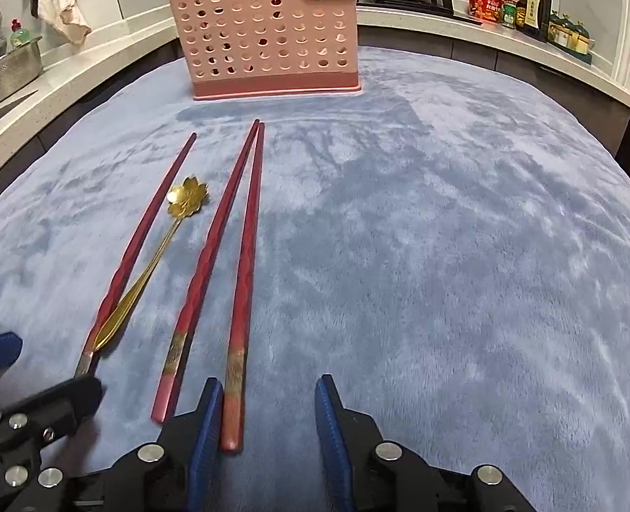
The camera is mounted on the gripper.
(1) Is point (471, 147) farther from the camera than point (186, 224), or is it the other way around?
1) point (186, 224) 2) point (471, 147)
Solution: 2
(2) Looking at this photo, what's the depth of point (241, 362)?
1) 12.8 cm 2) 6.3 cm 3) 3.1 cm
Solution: 1
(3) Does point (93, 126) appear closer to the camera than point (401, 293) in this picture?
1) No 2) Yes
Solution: 1
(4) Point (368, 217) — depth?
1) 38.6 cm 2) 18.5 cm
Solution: 2
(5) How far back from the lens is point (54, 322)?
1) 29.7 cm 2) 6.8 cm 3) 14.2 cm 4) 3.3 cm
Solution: 3
